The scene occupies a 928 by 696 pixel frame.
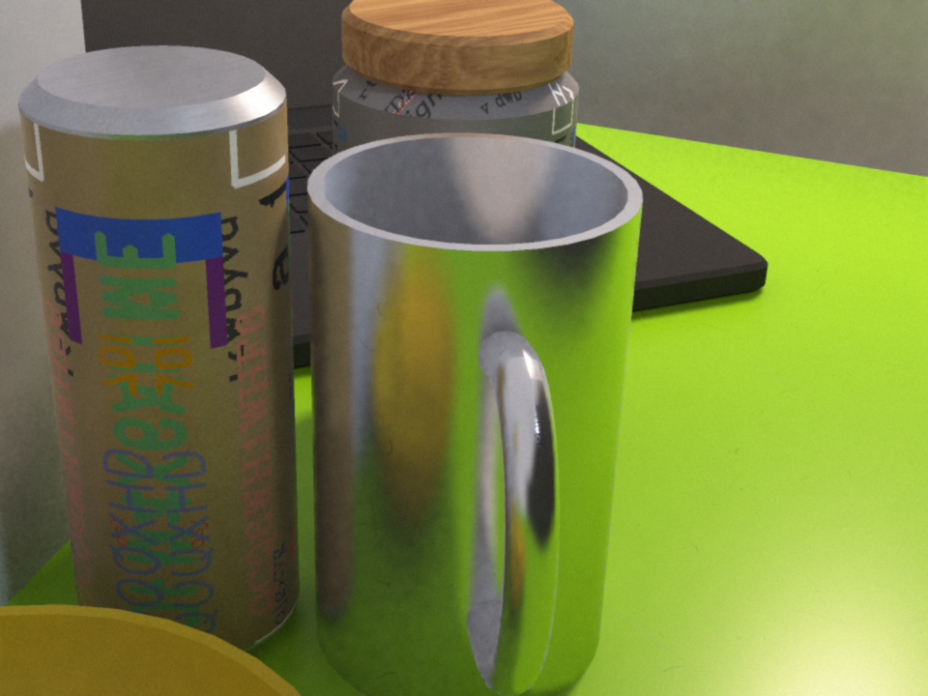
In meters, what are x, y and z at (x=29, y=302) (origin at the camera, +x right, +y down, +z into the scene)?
(-0.103, -0.011, 0.324)

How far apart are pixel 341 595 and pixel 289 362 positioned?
2.10 inches

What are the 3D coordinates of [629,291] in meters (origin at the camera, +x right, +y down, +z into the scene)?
(0.034, -0.012, 0.281)

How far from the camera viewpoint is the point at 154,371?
0.276 meters

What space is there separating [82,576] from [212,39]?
1.205 feet

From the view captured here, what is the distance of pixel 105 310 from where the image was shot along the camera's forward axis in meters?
0.271

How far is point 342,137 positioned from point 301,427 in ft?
0.318

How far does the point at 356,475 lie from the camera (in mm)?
285

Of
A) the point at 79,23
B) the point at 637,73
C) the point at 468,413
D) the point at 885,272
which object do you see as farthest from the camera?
the point at 637,73

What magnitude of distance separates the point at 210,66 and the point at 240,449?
81 millimetres

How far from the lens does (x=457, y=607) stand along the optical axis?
29.0cm

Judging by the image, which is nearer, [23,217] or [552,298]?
[552,298]

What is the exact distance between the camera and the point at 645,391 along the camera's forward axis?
44.3cm

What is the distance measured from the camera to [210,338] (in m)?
0.276

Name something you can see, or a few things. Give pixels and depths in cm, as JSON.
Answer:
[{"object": "can", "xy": [170, 331], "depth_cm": 27.3}]

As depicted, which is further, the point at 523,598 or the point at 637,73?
the point at 637,73

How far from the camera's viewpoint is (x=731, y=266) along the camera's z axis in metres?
0.506

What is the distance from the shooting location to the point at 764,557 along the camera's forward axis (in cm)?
36.3
